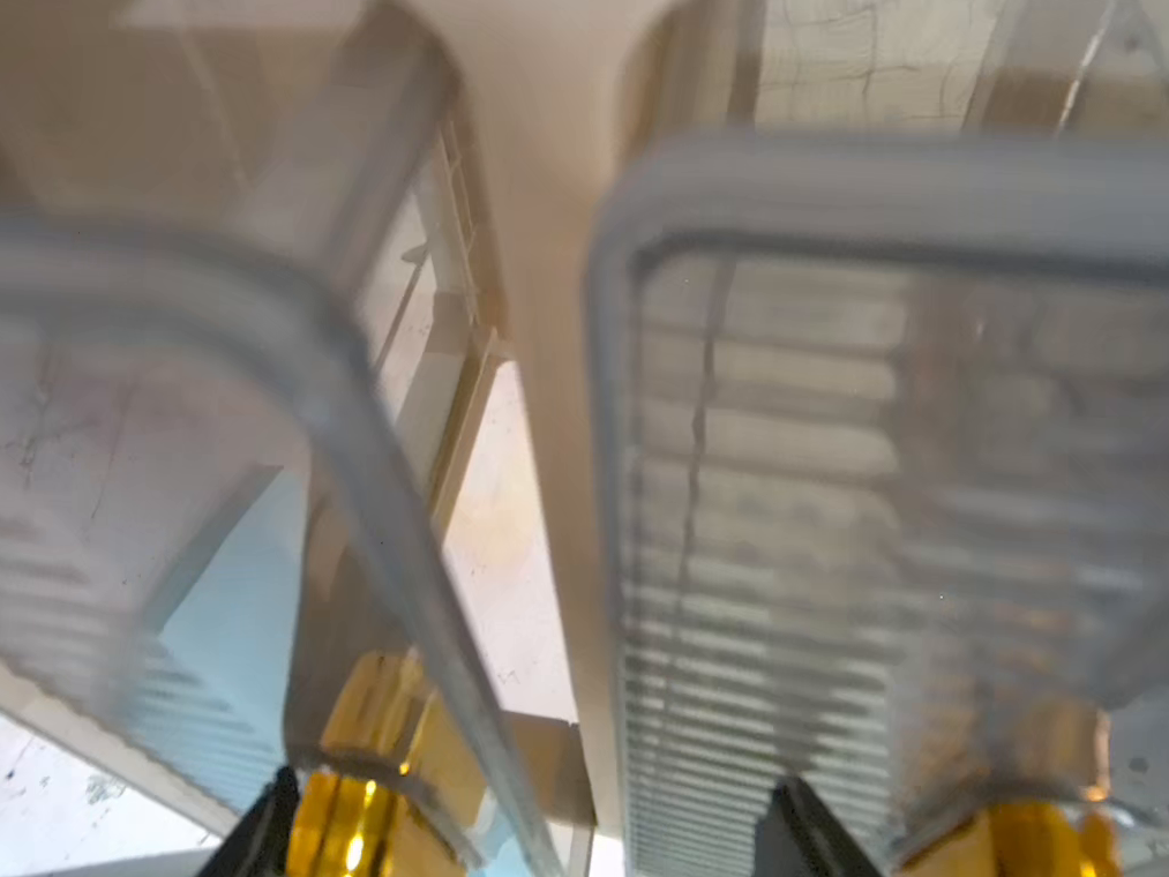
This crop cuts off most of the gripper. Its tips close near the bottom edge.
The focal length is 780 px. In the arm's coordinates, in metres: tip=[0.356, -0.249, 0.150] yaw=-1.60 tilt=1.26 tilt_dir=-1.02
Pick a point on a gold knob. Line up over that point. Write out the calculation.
Gold knob: at (379, 866)
Spot straight below the gripper: (538, 828)
Offset right in the picture ≈ -0.014 m
Offset up in the picture ≈ 0.001 m
Picture right, in the arm's axes = (cos(yaw), sin(yaw)) = (cos(-1.60), sin(-1.60)) = (-0.029, -1.000)
Picture up, in the arm's axes = (-sin(yaw), cos(yaw)) = (1.000, -0.029)
Move = offset right × picture right + offset up × picture up = -0.014 × (-0.029, -1.000) + 0.001 × (1.000, -0.029) = (0.001, 0.014) m
Target = tip + move = (0.356, -0.249) + (0.001, 0.014) = (0.357, -0.235) m
Length of the move = √(0.001² + 0.014²) = 0.014 m
Lined up to begin with (within 0.02 m)? 0.014 < 0.02, so yes
